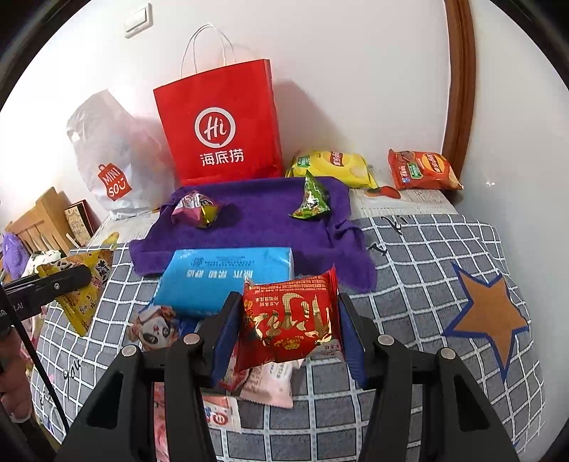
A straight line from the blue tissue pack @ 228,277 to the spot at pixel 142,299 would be 17.2 cm long.
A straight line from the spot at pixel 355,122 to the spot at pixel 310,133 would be 11.6 cm long.
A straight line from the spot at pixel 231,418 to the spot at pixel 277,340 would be 12.5 cm long.
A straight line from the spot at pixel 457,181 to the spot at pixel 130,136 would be 75.9 cm long.
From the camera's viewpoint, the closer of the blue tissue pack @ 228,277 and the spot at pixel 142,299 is the blue tissue pack @ 228,277.
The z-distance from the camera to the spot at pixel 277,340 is 9.1 cm.
